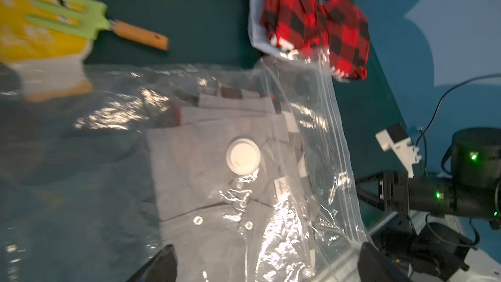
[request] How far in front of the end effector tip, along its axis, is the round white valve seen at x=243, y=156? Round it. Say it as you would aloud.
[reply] Eighteen centimetres
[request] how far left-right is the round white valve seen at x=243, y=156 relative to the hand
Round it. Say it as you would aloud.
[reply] Left four centimetres
